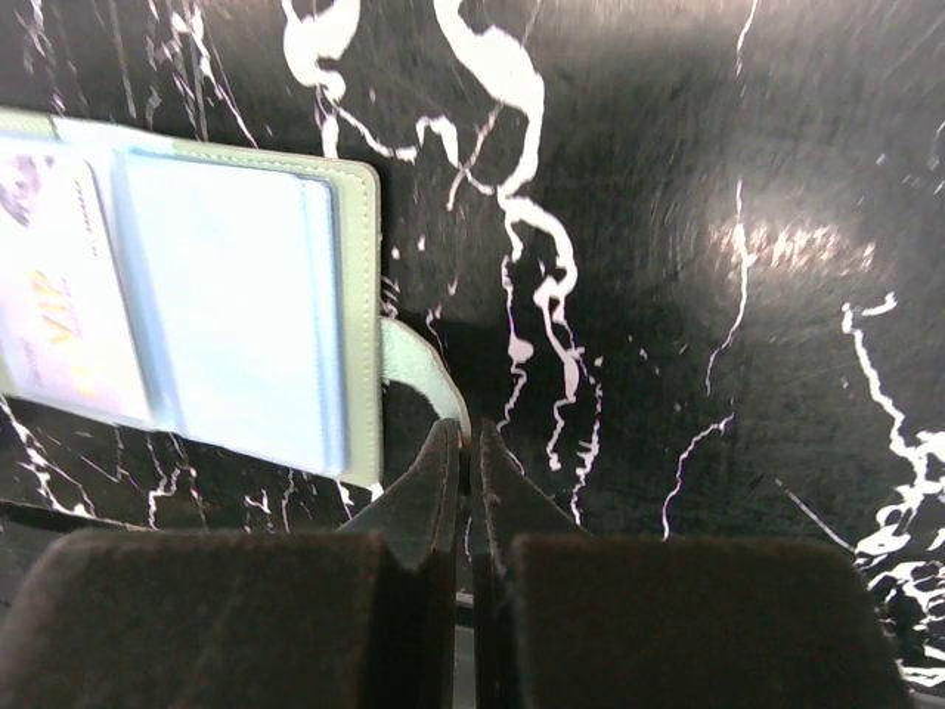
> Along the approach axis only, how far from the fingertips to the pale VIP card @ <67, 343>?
5.1 centimetres ahead.
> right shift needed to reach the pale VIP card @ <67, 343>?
no
